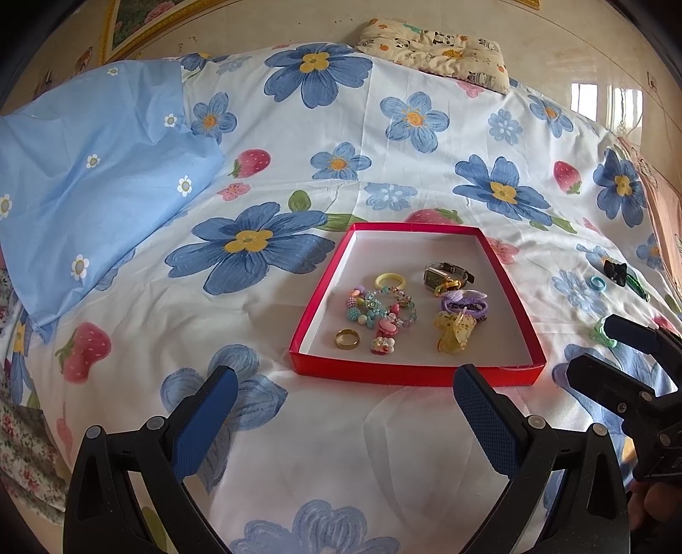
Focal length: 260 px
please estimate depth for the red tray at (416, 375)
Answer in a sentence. Its depth is about 0.187 meters.
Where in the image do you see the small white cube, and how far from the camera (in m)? There isn't a small white cube in this view.
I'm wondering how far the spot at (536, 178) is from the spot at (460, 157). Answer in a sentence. That's roughly 0.260 meters.
